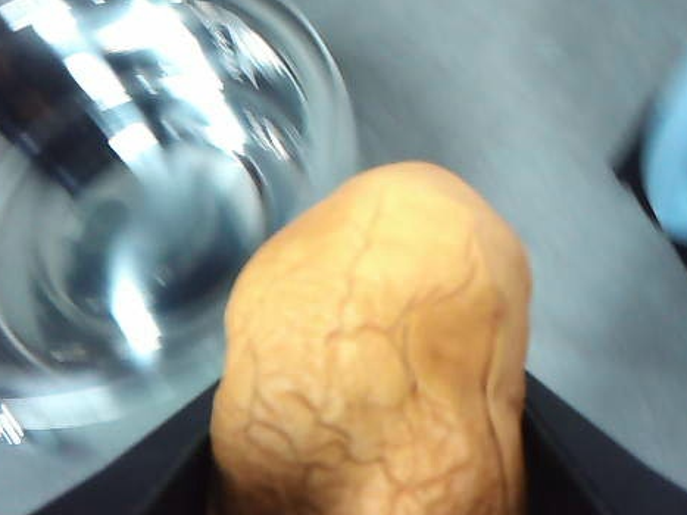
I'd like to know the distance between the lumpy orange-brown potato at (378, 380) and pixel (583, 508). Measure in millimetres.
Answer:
approx 30mm
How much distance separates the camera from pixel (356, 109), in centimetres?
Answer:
45.3cm or so.
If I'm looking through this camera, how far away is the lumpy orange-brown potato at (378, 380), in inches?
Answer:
3.4in, roughly.
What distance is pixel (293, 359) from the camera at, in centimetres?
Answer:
It's about 9.0cm away.
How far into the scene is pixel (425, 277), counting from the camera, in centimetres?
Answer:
Roughly 9.2cm from the viewpoint.
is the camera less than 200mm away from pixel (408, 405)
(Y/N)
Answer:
Y
